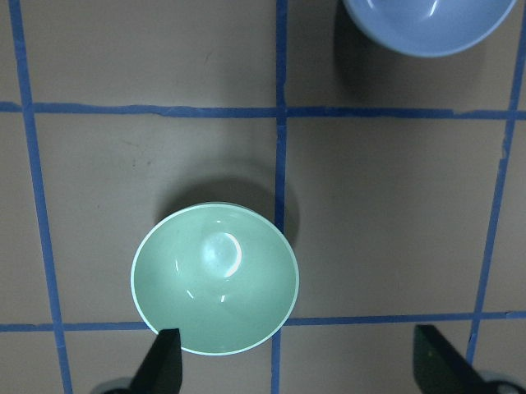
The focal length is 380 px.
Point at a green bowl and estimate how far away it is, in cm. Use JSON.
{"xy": [214, 280], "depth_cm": 38.3}
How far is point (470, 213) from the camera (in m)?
0.406
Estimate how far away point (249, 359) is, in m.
0.428
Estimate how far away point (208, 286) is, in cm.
38.1
